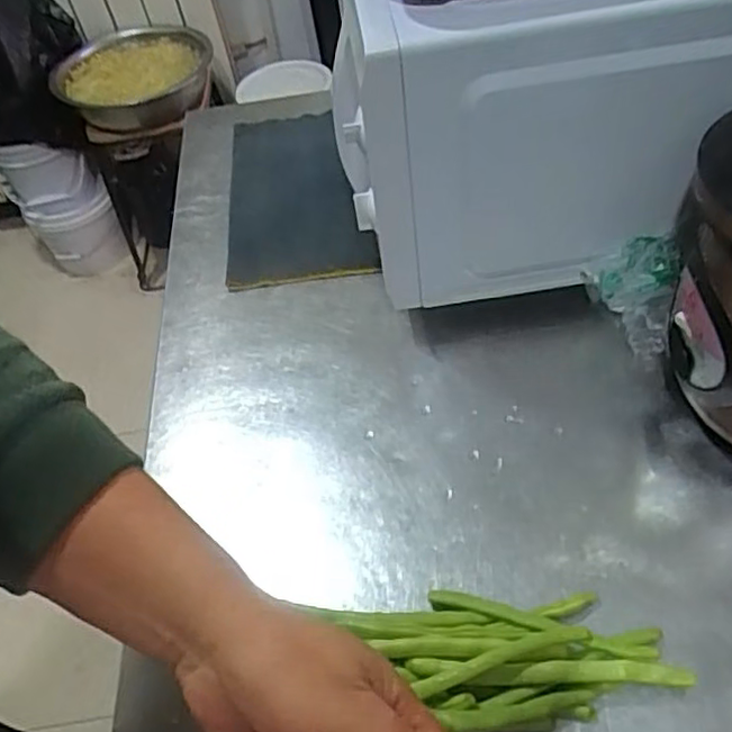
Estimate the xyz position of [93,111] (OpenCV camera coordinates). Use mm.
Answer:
(-568, -532, 1503)

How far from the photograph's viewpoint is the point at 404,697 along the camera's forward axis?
327 mm

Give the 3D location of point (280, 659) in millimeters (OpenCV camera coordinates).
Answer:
(-36, 125, 310)

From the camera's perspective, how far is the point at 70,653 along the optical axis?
4.165ft

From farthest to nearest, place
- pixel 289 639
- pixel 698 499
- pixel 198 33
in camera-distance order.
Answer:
pixel 198 33, pixel 698 499, pixel 289 639

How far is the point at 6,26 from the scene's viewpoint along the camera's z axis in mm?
1477

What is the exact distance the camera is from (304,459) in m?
0.591

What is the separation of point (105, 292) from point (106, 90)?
58.0 cm

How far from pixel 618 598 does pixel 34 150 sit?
5.193ft

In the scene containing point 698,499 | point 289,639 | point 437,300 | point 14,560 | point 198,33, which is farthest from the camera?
point 198,33

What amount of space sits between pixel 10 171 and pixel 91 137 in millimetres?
252

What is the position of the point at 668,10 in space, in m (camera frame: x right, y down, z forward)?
(0.202, -0.237, 0.463)

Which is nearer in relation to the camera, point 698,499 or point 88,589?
point 88,589

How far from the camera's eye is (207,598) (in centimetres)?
32.9

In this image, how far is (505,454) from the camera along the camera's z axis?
568mm

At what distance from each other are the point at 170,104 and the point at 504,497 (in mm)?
1243

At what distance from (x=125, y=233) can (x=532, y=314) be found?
4.547 ft

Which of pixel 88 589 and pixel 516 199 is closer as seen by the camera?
pixel 88 589

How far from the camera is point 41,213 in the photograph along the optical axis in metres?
1.743

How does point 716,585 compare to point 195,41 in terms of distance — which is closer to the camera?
point 716,585

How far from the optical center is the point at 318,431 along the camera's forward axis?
606 mm

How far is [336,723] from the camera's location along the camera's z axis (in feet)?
0.995

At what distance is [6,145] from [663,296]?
1.490m
